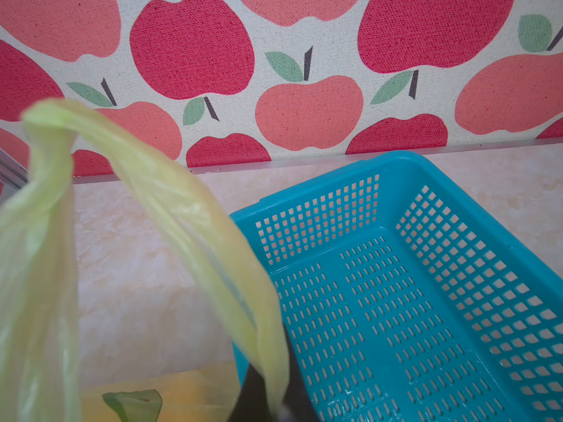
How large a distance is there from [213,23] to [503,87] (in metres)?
0.446

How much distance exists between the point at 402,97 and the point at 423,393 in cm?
38.3

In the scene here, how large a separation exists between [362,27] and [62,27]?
0.429m

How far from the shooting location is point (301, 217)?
0.299 meters

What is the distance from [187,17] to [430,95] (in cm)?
39.0

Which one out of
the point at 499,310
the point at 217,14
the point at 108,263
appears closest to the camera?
the point at 499,310

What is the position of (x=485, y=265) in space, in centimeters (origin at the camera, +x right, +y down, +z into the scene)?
(20.0, 4.9, 24.5)

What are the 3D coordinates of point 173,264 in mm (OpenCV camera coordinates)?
(-172, 79, 367)

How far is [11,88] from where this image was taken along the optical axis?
1.241 ft

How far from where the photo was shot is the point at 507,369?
0.815ft

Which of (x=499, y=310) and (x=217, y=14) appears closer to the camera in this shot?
(x=499, y=310)

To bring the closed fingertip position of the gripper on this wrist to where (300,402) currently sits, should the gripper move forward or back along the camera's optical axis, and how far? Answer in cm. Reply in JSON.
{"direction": "back", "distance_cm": 3.6}

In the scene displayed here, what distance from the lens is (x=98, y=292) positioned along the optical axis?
35.1 centimetres

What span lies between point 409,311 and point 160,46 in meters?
0.483

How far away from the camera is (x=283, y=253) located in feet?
1.070

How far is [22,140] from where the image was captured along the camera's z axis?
46.3cm

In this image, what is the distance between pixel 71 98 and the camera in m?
0.393

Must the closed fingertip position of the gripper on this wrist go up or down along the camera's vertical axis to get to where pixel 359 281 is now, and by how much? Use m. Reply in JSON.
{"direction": "down", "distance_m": 0.039}

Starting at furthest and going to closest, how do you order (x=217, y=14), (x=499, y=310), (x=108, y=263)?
1. (x=108, y=263)
2. (x=217, y=14)
3. (x=499, y=310)

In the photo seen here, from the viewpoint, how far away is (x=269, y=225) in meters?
0.289

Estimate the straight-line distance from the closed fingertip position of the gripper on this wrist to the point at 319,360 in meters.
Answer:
0.219

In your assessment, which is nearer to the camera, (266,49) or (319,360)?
(319,360)

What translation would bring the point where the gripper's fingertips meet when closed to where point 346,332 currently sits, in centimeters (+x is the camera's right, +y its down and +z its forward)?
(8.1, 8.7, 19.3)

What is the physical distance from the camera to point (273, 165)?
47.6 centimetres

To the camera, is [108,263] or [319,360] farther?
[108,263]

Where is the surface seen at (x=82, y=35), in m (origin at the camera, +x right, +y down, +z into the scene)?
(-0.293, -0.241, 0.324)

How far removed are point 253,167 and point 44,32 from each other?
0.368 meters
